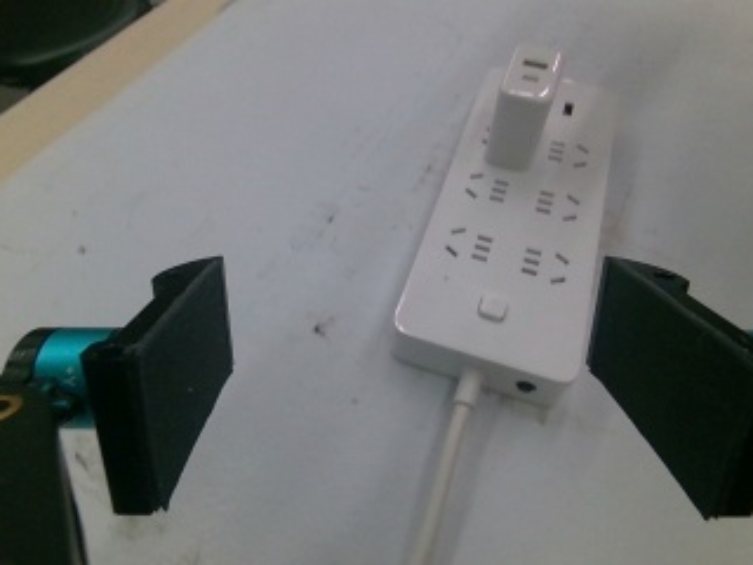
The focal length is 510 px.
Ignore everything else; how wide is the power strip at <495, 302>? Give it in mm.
85 mm.
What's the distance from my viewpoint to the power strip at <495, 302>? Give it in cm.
24.1 cm.
